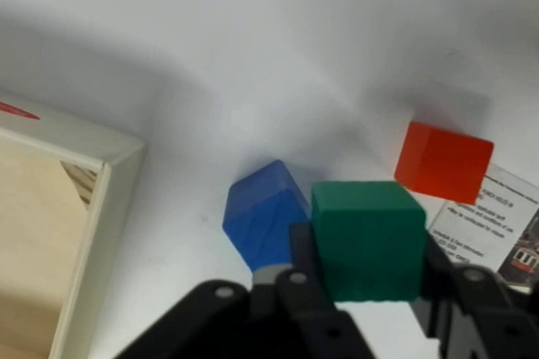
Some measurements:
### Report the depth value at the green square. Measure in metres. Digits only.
0.142

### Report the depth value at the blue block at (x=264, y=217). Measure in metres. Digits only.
0.188

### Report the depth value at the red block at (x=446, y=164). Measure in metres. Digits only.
0.214

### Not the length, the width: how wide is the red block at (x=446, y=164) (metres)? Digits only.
0.039

